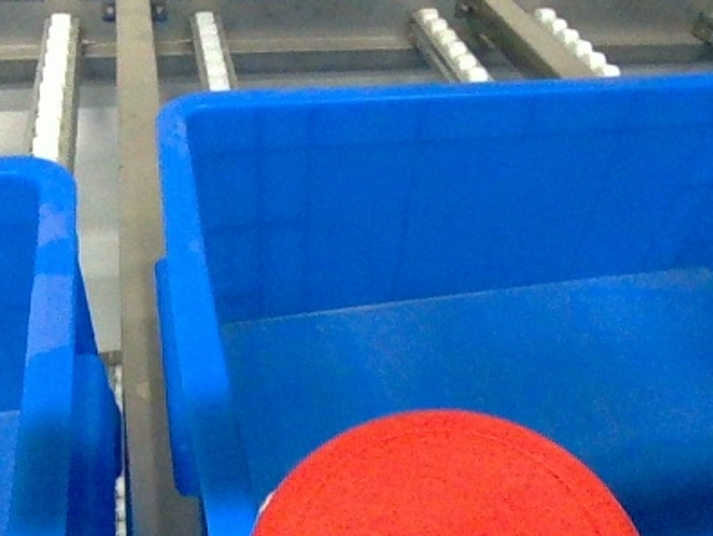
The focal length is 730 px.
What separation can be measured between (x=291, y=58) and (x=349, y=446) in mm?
943

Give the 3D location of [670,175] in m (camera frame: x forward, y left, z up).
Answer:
(0.503, -0.214, 0.062)

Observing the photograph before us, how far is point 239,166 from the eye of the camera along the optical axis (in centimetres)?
40.5

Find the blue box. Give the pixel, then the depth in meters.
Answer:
(526, 118), 0.436 meters

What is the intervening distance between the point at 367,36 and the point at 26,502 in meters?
0.875

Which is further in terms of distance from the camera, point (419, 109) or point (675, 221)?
point (675, 221)

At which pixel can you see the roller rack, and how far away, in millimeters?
(212, 44), 872 millimeters

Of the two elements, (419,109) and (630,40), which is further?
(630,40)

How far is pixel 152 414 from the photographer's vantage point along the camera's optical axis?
1.332 feet

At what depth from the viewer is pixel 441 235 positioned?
18.76 inches

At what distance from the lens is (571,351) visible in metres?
0.495

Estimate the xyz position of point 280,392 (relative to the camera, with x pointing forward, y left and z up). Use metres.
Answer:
(0.439, 0.045, -0.076)

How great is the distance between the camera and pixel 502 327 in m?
0.503

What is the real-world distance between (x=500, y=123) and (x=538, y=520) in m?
0.388

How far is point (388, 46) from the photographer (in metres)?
0.988

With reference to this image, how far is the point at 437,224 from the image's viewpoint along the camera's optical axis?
470 millimetres

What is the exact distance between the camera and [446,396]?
45.5 centimetres

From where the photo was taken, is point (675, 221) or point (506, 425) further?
point (675, 221)

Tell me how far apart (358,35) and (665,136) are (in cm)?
58.8
